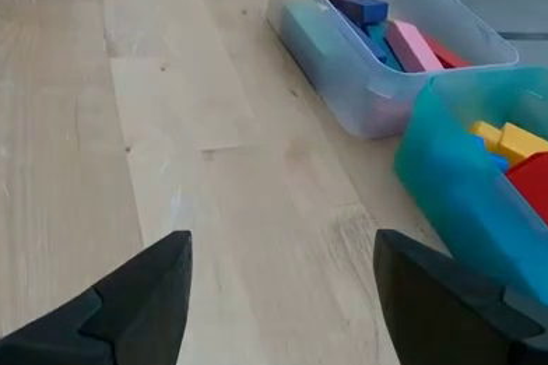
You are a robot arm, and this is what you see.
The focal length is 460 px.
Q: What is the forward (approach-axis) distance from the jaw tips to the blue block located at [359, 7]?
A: ~29.9 centimetres.
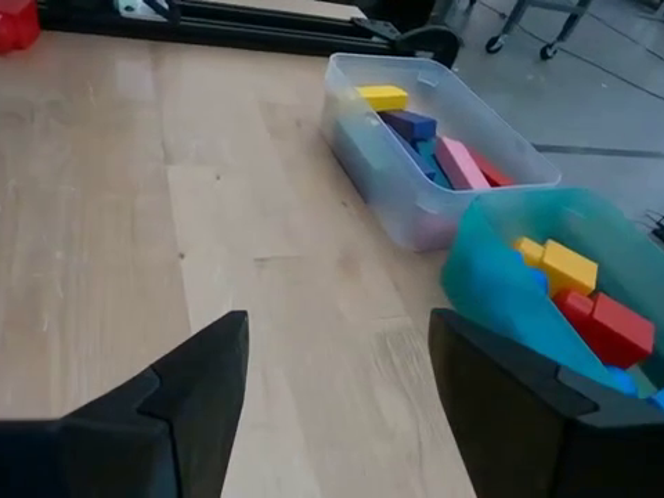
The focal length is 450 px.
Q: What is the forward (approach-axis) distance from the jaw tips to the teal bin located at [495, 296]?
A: ~15.0 centimetres.
